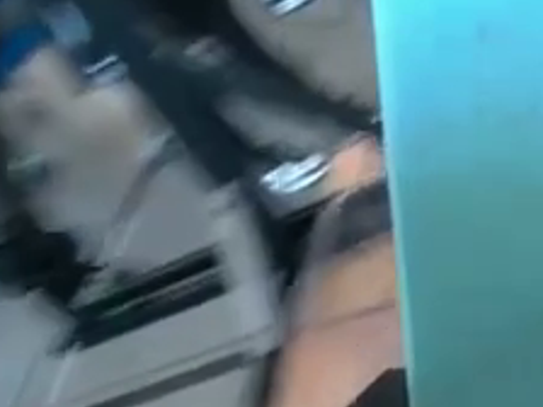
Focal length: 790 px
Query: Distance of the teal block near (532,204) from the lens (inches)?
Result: 3.0 inches
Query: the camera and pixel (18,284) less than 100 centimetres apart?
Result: Yes
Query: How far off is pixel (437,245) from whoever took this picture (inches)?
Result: 3.1 inches
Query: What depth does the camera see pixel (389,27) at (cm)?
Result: 7.5 centimetres
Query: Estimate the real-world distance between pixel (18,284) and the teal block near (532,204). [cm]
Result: 80.3 centimetres
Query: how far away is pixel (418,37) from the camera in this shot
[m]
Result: 0.074 metres
